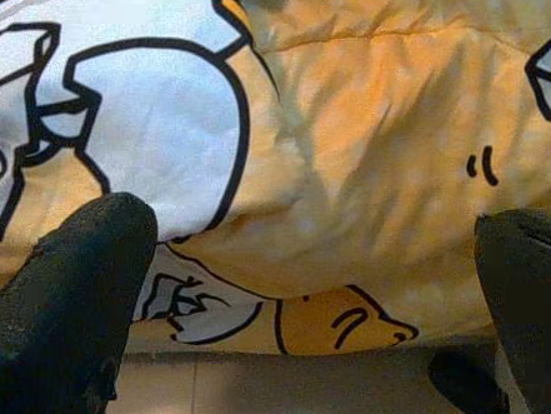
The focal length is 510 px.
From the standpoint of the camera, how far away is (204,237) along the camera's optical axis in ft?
0.957

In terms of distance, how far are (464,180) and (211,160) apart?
0.519 ft

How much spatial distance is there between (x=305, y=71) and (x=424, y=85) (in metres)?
0.068

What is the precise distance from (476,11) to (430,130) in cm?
7.4

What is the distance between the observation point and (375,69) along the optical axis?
293 mm

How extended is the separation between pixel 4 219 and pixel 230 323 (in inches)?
10.45

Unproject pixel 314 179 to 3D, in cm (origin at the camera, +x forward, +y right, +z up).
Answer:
(29.3, 2.2, 1.6)

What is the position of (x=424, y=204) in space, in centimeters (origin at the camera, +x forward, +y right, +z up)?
(31.3, 9.1, 0.1)

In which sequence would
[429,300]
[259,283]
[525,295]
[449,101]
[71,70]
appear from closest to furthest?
[525,295] → [71,70] → [449,101] → [259,283] → [429,300]

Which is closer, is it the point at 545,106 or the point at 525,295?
the point at 525,295

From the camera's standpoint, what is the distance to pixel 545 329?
0.262 ft

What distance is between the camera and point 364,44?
11.70 inches

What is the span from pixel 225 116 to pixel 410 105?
10.9cm

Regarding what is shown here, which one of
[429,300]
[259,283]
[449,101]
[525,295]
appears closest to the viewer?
[525,295]

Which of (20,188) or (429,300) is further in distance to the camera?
(429,300)

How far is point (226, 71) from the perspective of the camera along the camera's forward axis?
253 millimetres

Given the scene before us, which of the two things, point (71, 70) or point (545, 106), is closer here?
point (71, 70)

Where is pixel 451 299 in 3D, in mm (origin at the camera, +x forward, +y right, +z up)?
(444, 151, -79)

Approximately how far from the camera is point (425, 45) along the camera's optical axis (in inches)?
11.50

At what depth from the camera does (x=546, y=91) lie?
302mm

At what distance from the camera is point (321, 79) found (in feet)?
0.972

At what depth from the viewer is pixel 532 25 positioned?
0.293 m

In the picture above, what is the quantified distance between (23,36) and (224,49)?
10.5 cm
